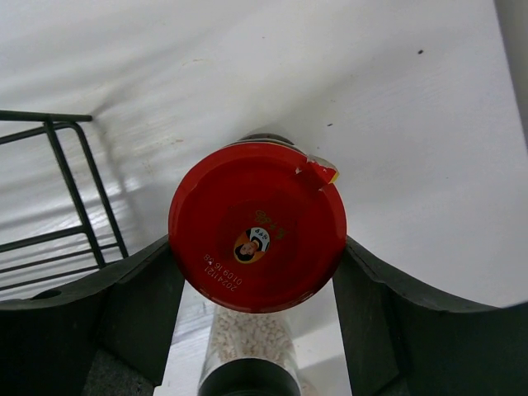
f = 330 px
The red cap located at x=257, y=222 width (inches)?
Around 2.6 inches

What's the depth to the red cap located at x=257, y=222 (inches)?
Around 4.7 inches

